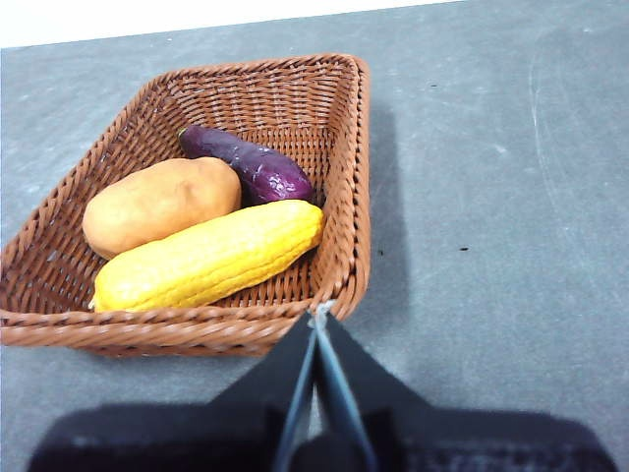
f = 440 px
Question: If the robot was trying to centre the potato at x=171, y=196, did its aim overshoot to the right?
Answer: yes

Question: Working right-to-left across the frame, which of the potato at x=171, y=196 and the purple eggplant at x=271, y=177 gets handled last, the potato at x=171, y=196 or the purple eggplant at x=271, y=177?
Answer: the potato

